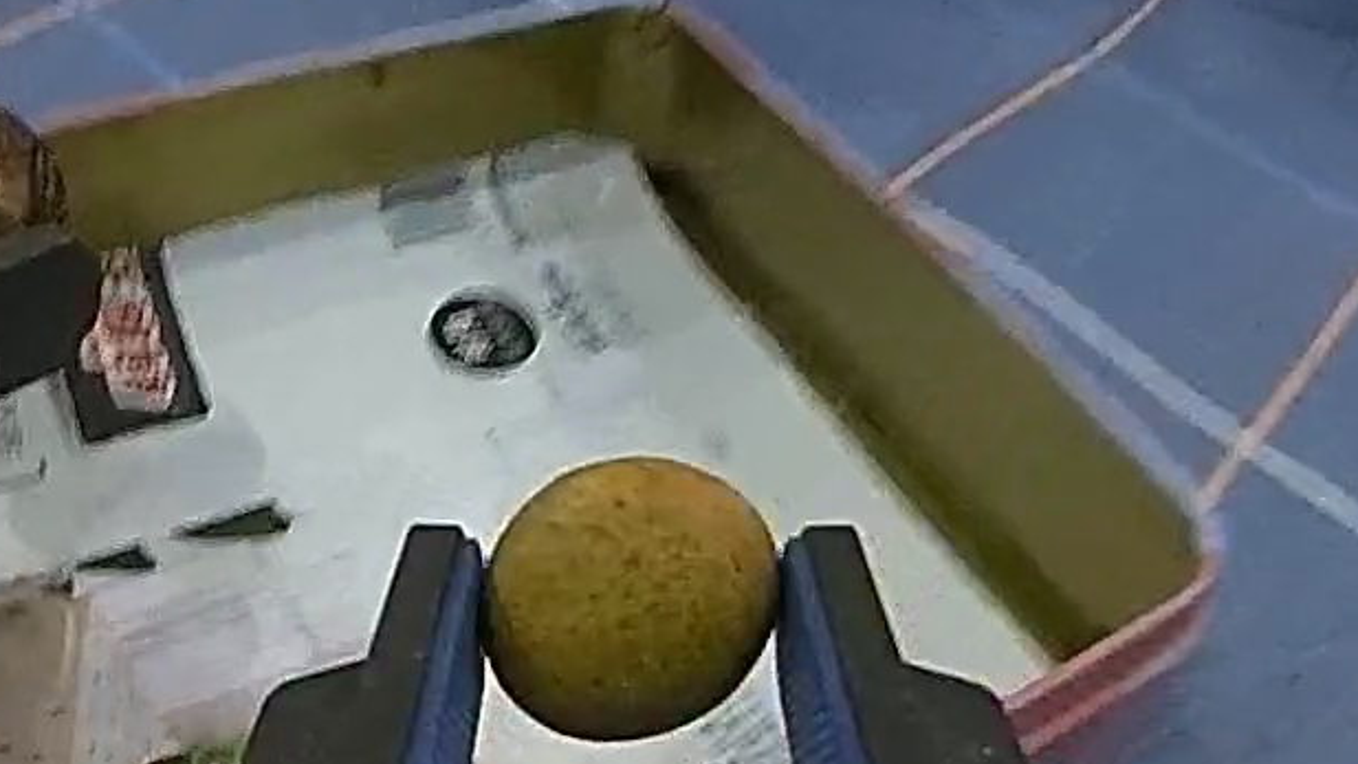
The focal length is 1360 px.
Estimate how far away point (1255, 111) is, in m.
0.31
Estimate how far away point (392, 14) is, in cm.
32.3
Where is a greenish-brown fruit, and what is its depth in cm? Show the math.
Position in the image: (632, 573)
Opposite edges: (487, 599), (773, 599)
Apparent size = 773 - 487 = 286 px
True size ≈ 2.4 cm
Depth = focal length · true size / apparent size = 1360 · 2.4 / 286 = 11.4 cm
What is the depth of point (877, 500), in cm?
21.1
